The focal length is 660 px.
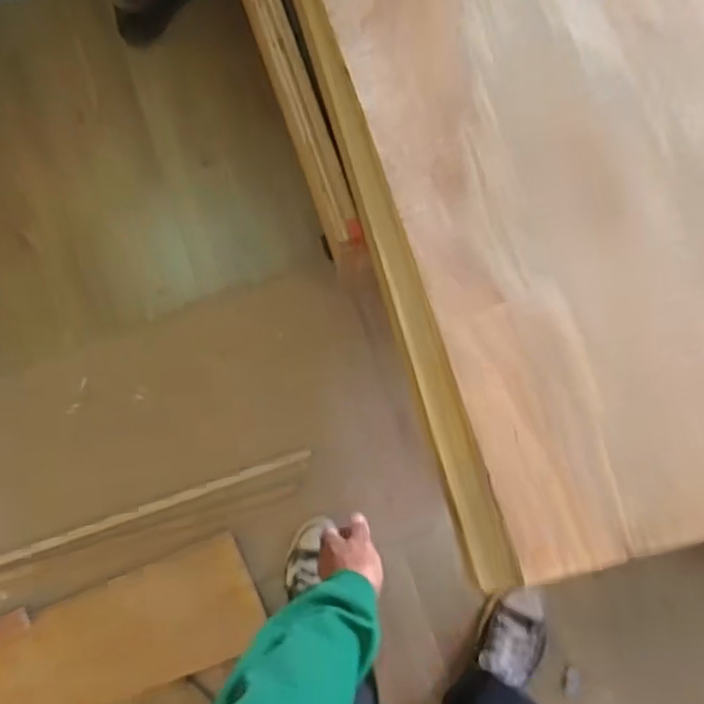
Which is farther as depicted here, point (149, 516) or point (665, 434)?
point (149, 516)

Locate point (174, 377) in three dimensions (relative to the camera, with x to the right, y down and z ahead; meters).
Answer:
(-0.360, 0.055, 1.267)

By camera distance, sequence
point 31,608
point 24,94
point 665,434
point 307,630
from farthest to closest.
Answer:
point 24,94, point 31,608, point 665,434, point 307,630

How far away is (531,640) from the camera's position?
1.17 m

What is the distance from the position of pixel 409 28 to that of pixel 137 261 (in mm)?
688

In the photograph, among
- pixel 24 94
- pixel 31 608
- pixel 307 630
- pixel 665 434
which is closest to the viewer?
pixel 307 630

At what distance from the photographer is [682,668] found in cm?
119.8

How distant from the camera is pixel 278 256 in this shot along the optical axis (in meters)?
1.28

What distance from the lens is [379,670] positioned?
1186 millimetres

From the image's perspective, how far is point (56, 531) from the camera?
3.892 feet

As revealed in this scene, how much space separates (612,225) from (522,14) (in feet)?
0.83

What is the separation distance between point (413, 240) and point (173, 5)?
2.686 feet

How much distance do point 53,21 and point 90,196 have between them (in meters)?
0.34

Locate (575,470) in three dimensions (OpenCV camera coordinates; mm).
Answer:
(221, 130, 745)

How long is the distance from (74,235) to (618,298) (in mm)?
976

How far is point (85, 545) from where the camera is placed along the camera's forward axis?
1.20 meters

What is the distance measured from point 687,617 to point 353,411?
0.66m

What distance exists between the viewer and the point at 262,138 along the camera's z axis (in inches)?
50.13

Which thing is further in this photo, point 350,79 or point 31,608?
point 31,608

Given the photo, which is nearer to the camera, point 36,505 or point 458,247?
point 458,247

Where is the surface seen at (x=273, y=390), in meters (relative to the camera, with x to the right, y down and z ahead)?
(-0.165, 0.080, 1.277)

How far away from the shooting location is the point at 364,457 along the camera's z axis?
4.074 feet

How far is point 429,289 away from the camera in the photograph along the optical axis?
0.78 meters
